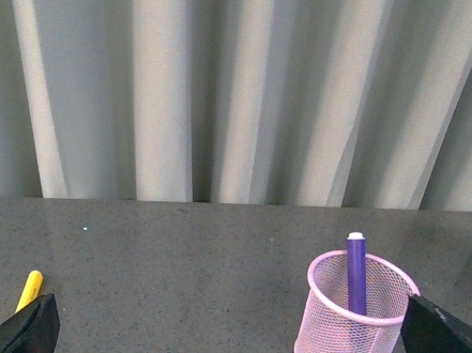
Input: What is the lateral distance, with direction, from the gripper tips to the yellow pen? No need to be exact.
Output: Left by 176 mm
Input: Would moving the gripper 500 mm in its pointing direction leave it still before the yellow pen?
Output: No
